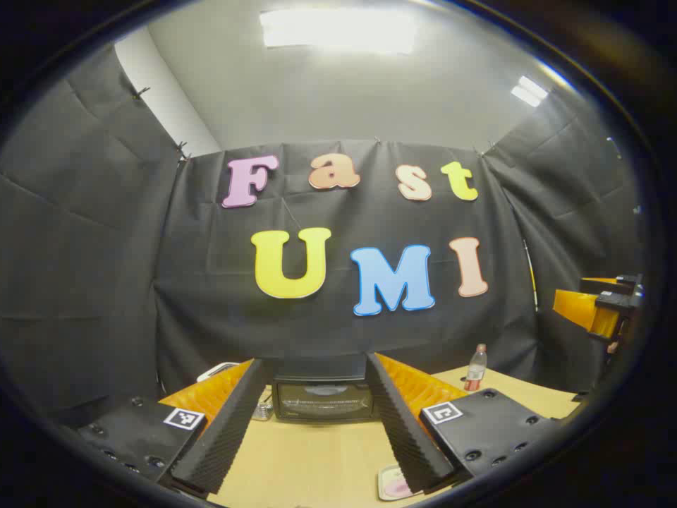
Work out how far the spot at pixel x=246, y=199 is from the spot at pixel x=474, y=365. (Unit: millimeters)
About 1317 mm.
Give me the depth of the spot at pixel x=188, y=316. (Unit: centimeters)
Approximately 82.7 cm.
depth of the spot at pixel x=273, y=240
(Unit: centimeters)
About 99.3 cm.
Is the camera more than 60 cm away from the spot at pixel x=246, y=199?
Yes
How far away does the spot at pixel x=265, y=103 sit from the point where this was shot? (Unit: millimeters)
Depth: 2026 mm.
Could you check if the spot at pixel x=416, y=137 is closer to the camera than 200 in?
Yes
